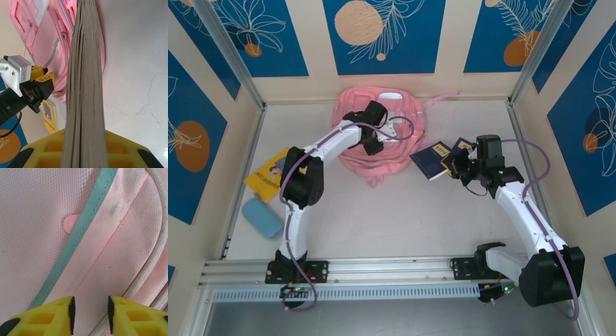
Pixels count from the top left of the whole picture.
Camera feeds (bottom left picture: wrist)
the surface at (x=44, y=249) distance from viewpoint - 11 cm
the surface at (x=136, y=316) camera distance - 7 cm
viewer distance to the surface at (x=51, y=239) - 11 cm
3D dist the surface at (x=44, y=249) to the surface at (x=51, y=239) - 1 cm
depth reading for the surface at (x=108, y=261) - 10 cm
